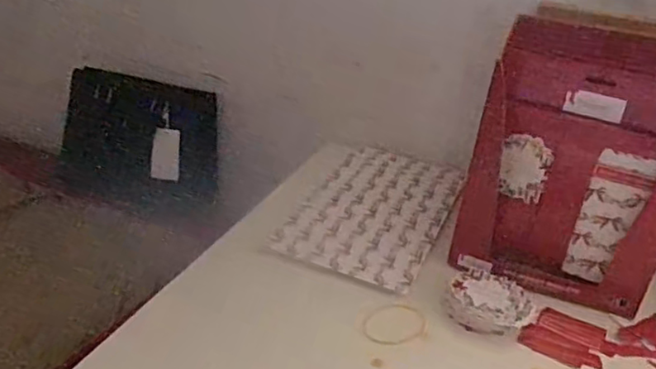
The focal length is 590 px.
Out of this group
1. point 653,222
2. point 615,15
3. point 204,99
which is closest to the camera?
point 653,222

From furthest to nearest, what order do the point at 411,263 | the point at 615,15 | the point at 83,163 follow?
the point at 83,163
the point at 615,15
the point at 411,263

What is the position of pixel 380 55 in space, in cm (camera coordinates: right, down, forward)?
(8.0, -19.6, 90.0)

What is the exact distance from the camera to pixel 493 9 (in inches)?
32.33

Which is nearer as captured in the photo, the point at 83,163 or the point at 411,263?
the point at 411,263

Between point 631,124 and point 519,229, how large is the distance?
15.4cm

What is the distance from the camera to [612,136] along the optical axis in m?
0.59

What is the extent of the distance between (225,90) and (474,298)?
0.59m

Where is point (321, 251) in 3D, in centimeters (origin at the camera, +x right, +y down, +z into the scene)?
(-0.7, 7.6, 66.8)

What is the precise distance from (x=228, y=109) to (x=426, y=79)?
0.35 meters

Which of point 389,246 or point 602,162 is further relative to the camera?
point 389,246

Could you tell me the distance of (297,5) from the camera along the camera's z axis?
87.8 centimetres

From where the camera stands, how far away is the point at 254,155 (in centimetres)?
104.0

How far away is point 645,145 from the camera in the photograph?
571 millimetres

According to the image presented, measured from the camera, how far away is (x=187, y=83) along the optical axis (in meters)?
0.97

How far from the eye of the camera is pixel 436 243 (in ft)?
2.28

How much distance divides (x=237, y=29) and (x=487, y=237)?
1.762 feet

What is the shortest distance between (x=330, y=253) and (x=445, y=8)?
406mm

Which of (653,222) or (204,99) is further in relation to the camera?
(204,99)

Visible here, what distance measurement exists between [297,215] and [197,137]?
0.36m

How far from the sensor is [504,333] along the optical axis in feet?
1.90

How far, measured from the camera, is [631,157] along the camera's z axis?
577 mm

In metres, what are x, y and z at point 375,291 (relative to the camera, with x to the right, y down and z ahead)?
(0.049, 0.111, 0.615)
